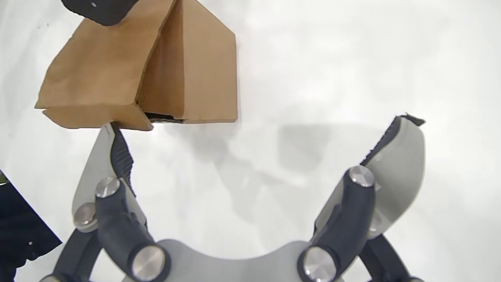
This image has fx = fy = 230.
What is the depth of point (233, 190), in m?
0.211
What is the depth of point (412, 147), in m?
0.087
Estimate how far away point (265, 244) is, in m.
0.199
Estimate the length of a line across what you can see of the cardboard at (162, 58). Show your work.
Real size ≈ 13.7 cm
Edges: (47, 70), (235, 51)
Size in the image = √((235 − 47)² + (70 − 51)²) = 189 px
